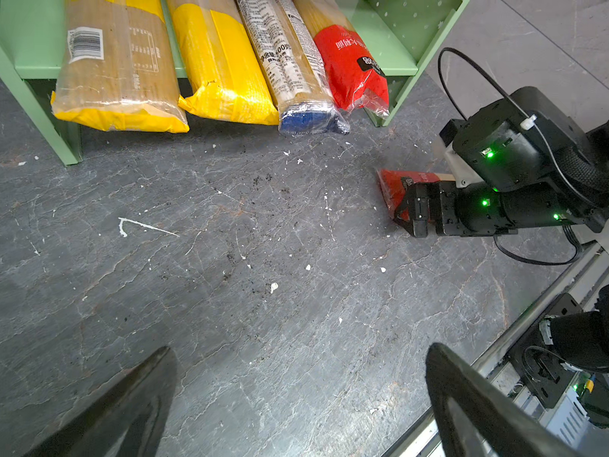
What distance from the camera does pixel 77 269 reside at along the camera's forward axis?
26.4 cm

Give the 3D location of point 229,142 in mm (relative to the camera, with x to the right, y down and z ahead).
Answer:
(-116, -126, 388)

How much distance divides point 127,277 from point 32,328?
0.080 meters

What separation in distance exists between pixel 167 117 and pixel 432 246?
1.310ft

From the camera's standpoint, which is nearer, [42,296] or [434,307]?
[42,296]

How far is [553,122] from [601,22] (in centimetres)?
52.4

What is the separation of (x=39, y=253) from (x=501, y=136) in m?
0.449

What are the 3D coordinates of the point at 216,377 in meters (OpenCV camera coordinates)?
(-0.087, 0.137, 0.260)

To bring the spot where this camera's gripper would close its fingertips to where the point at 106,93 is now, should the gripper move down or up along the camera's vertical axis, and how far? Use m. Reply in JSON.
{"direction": "up", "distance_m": 0.140}

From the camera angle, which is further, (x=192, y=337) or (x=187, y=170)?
(x=187, y=170)

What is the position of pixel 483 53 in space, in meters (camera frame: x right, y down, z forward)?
(0.442, -0.403, 0.614)

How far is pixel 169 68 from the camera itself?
0.736 ft

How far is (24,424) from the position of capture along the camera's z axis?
21.0 centimetres

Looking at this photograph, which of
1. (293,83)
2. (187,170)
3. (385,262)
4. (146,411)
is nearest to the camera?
(146,411)

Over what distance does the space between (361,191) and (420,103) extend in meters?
0.340

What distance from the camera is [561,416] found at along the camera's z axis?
34.8cm

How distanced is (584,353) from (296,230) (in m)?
0.406

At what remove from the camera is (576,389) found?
14.60 inches

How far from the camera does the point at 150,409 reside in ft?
0.271

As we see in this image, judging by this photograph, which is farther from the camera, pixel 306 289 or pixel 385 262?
pixel 385 262

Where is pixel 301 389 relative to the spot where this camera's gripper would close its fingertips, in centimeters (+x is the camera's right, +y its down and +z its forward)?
(-0.2, 11.1, 18.0)

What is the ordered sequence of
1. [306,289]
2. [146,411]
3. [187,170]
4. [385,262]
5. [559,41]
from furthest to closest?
[559,41] > [385,262] > [187,170] > [306,289] > [146,411]

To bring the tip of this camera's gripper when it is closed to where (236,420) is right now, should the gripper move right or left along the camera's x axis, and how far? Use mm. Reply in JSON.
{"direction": "left", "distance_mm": 63}

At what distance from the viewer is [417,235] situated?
1.116ft

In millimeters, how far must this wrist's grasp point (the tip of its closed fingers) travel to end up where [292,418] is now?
212

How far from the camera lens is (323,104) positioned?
244mm

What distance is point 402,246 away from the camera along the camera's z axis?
1.309 feet
